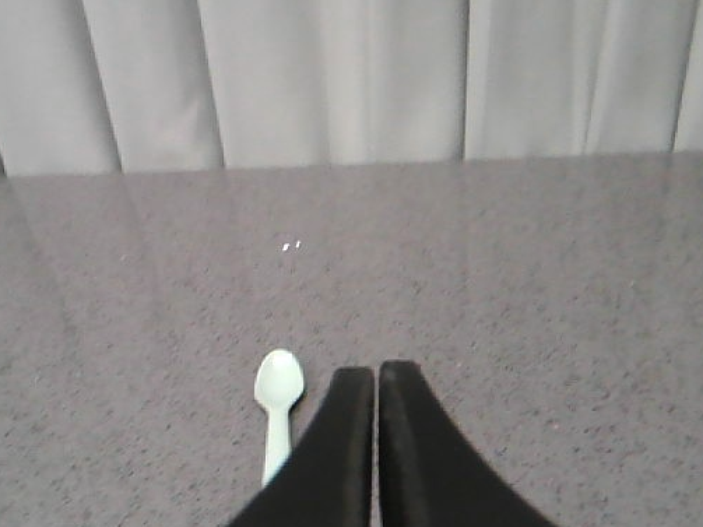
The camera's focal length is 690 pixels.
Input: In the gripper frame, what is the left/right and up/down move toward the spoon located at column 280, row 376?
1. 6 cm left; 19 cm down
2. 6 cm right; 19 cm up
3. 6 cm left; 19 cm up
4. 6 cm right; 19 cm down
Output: 1
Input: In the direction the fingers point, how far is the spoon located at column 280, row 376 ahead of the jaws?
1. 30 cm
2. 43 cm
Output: 1
